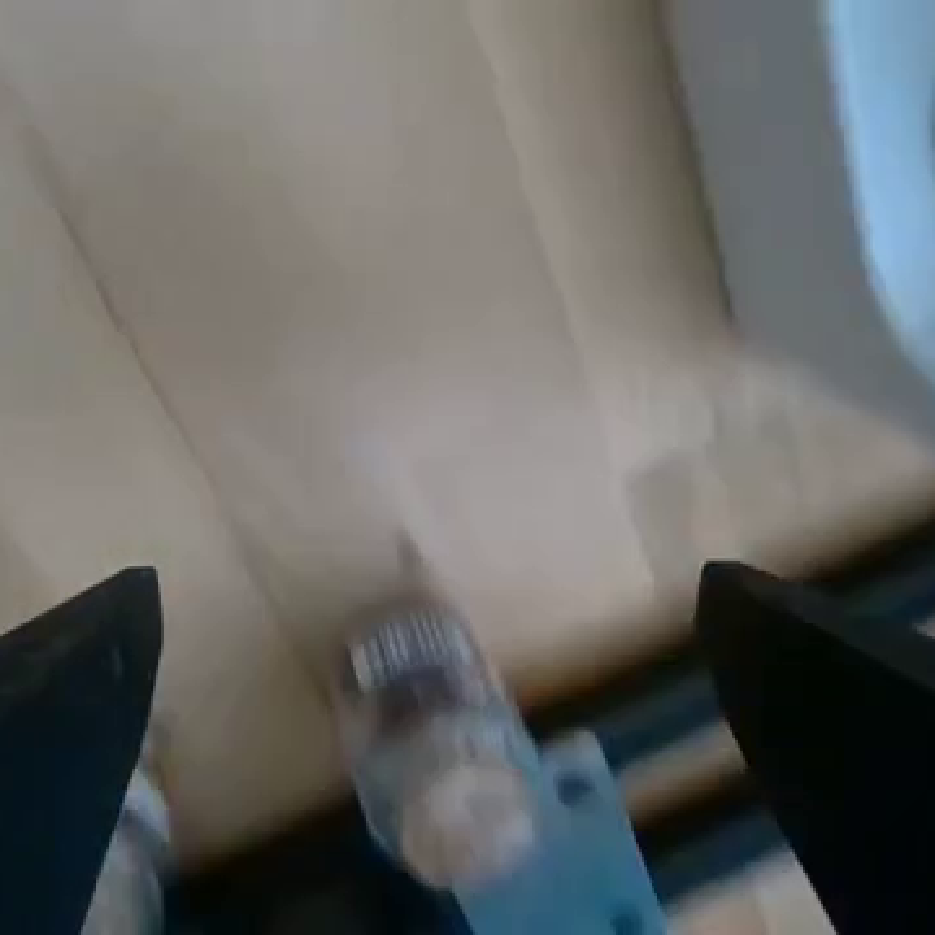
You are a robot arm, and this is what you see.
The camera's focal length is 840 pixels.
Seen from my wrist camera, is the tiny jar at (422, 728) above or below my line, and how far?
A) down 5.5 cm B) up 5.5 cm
A) down 5.5 cm
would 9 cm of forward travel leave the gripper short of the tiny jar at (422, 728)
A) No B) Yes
A) No
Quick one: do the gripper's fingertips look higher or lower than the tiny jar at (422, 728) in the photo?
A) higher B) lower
A) higher
